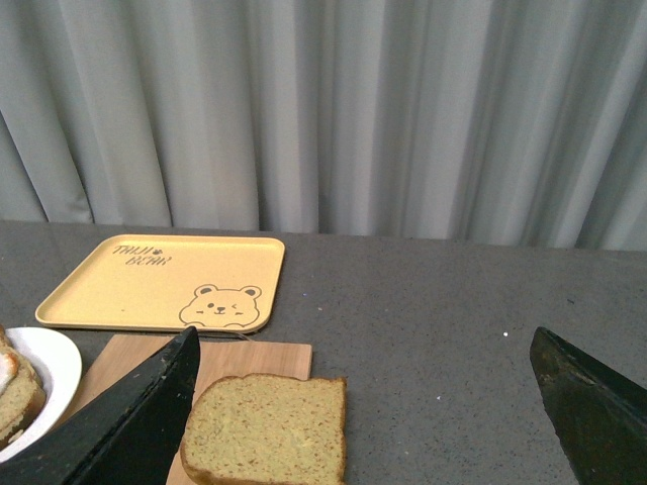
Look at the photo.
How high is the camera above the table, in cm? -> 35.2
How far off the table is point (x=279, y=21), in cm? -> 34.0
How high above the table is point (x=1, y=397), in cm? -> 3.7
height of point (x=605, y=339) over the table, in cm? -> 0.0
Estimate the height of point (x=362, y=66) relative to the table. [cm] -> 28.0
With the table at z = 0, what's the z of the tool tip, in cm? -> 28.2
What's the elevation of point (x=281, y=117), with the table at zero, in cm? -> 20.4
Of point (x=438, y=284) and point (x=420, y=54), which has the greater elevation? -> point (x=420, y=54)
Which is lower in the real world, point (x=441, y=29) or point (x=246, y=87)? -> point (x=246, y=87)
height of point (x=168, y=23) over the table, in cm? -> 33.6
